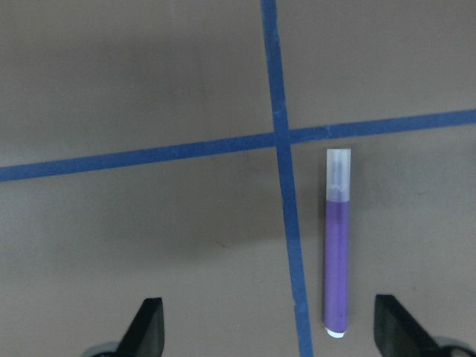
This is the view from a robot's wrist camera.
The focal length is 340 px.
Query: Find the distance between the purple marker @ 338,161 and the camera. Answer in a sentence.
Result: The depth is 23.1 centimeters.
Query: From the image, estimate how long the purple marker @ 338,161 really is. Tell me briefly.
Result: 13.6 centimeters or so.
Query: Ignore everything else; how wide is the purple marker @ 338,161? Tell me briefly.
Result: The purple marker @ 338,161: about 1.5 centimeters.
